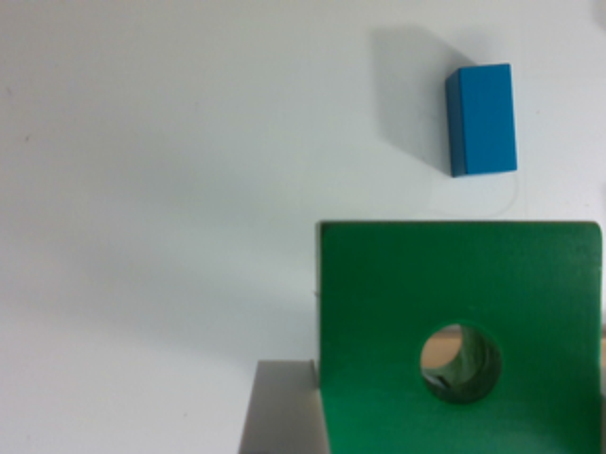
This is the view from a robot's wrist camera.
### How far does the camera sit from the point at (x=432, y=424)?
around 105 mm

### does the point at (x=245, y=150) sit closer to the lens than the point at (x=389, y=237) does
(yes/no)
no

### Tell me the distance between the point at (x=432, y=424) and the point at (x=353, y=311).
around 25 mm

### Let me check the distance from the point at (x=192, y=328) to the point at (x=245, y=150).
around 115 mm

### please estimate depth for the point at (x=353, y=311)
around 103 mm

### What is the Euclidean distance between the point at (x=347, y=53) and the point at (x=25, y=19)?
around 196 mm

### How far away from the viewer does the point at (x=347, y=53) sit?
around 352 mm

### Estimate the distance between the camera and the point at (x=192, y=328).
around 360 mm

